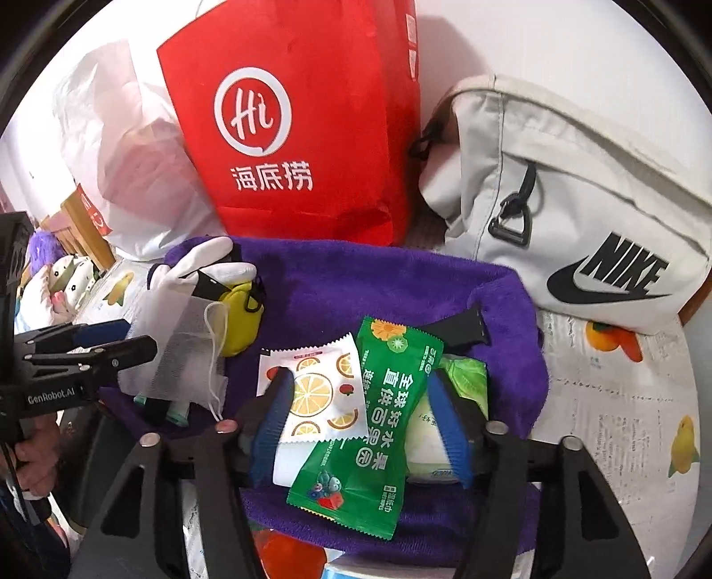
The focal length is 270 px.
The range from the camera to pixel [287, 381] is 10.4 centimeters.
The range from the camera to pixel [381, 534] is 9.6 centimeters.
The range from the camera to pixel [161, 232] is 27.3 centimeters.
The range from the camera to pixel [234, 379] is 19.4 centimeters.
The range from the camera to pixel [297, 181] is 21.7 centimeters.
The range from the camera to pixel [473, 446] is 6.7 centimeters.
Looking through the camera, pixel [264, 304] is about 23.3 centimeters away.
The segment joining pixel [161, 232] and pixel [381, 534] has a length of 37.6 centimeters.
